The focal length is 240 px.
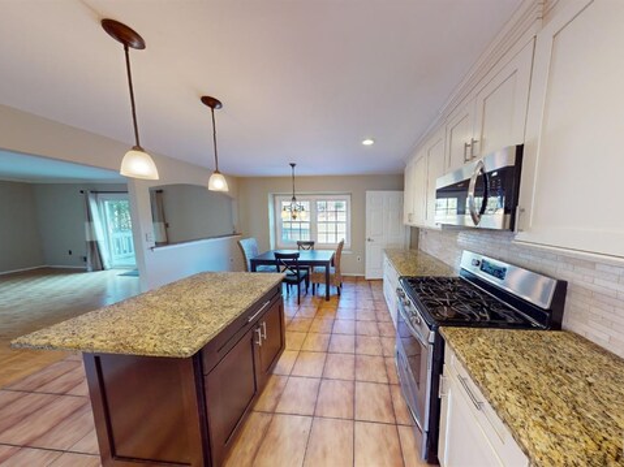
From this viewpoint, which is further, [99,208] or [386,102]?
[99,208]

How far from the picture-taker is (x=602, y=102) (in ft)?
1.98

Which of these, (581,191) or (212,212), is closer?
(581,191)

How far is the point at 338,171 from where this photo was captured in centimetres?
466

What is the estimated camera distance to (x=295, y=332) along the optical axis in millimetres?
2986

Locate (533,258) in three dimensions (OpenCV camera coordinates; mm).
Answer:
(1299, 143, 1193)

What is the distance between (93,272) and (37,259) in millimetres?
1758

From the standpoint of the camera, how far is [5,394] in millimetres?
2350

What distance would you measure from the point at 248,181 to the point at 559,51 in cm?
537

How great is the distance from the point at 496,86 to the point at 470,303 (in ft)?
4.11

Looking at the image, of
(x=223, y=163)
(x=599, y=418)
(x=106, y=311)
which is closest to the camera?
(x=599, y=418)

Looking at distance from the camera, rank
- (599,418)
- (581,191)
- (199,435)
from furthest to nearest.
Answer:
(199,435) → (581,191) → (599,418)

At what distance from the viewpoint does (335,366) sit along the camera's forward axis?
2.28 metres

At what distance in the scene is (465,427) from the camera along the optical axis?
0.91m

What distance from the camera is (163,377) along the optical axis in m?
1.30

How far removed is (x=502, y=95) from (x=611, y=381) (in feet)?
4.23

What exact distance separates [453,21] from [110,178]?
7.49 meters

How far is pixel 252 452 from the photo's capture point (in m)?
1.57

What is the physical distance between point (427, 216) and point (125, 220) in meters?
7.57

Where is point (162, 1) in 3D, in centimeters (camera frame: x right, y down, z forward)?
(-61, -99, 112)

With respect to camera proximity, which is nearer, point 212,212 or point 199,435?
point 199,435

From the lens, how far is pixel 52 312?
4112 millimetres

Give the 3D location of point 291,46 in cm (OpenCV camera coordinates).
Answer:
(-8, -100, 129)
